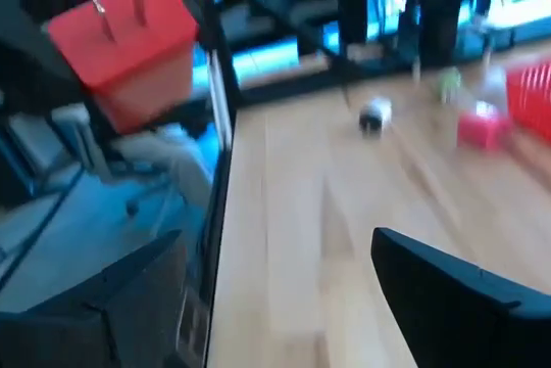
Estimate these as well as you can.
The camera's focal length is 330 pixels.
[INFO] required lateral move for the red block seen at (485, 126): Right.
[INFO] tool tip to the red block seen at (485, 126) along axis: 25.5 centimetres.
